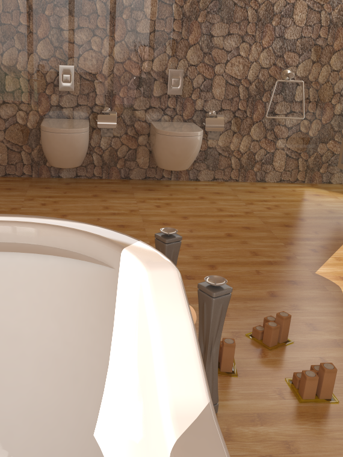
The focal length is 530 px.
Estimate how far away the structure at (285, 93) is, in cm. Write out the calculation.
Endpoints: (285, 69), (285, 118)
Actual span ≈ 40.4 cm
Span in pixels = 118 − 69 = 49 px
Depth = focal length × actual span / span in pixels = 530 × 40.4 / 49 = 437.0 cm
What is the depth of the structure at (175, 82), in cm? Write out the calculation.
Endpoints: (176, 69), (174, 95)
Actual span ≈ 20.8 cm
Span in pixels = √((176 − 174)² + (95 − 69)²) = 26 px
Depth = focal length × actual span / span in pixels = 530 × 20.8 / 26 = 424.0 cm
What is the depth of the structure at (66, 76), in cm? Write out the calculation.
Endpoints: (66, 65), (66, 91)
Actual span ≈ 20.7 cm
Span in pixels = 91 − 65 = 26 px
Depth = focal length × actual span / span in pixels = 530 × 20.7 / 26 = 422.0 cm
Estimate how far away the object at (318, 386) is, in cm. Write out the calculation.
Endpoints: (285, 380), (335, 380)
Actual span ≈ 17.5 cm
Span in pixels = 335 − 285 = 50 px
Depth = focal length × actual span / span in pixels = 530 × 17.5 / 50 = 185.5 cm
